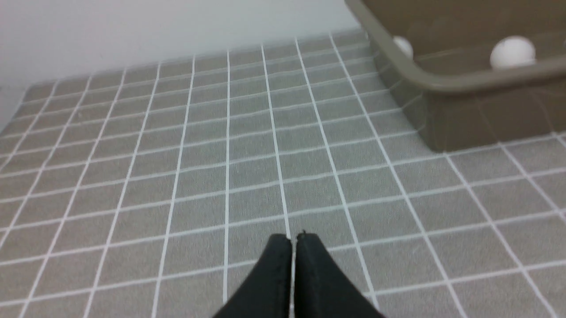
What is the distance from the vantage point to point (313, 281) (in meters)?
0.087

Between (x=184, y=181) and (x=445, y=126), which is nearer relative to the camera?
(x=445, y=126)

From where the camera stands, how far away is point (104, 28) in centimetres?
52.2

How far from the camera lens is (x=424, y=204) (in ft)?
1.004

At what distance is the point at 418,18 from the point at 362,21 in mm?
128

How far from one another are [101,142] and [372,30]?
0.296 meters

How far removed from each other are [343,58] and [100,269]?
14.13 inches

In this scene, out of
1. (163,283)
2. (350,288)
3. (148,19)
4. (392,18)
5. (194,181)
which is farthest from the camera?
(148,19)

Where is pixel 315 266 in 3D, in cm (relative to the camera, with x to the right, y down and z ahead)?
(0.7, 2.4, 9.4)

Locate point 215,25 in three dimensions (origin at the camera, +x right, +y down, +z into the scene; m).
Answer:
(-0.092, -0.185, 0.533)

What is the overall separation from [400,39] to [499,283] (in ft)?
0.920

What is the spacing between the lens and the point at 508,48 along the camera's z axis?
38.8cm

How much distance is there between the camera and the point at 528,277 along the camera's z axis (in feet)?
0.824

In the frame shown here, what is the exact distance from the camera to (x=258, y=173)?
35.7 cm

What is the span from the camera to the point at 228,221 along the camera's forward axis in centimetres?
31.8

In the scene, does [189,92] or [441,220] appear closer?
[441,220]

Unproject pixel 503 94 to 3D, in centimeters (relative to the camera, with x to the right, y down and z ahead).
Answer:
(15.7, -5.0, 28.9)

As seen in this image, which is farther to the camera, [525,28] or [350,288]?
[525,28]

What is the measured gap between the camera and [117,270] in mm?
295

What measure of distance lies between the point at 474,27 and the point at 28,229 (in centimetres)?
50.0

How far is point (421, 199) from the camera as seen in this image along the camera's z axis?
310 millimetres

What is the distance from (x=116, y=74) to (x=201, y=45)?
0.396ft

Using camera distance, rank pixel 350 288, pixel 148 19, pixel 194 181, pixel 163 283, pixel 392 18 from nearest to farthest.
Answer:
pixel 350 288 → pixel 163 283 → pixel 194 181 → pixel 392 18 → pixel 148 19
